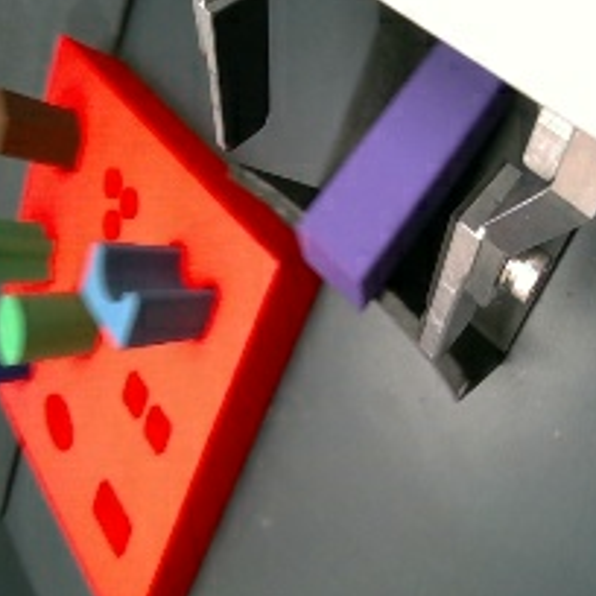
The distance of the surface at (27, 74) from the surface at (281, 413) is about 282 millimetres.
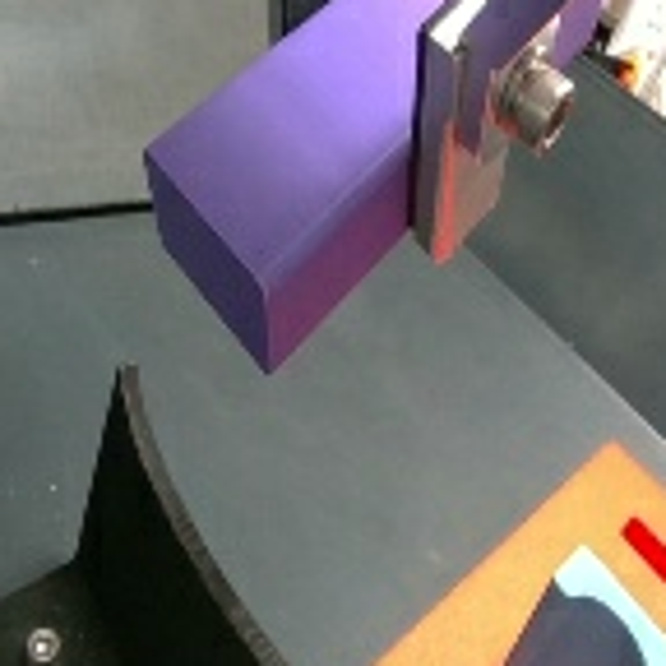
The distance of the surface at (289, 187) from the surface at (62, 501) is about 210 millimetres.
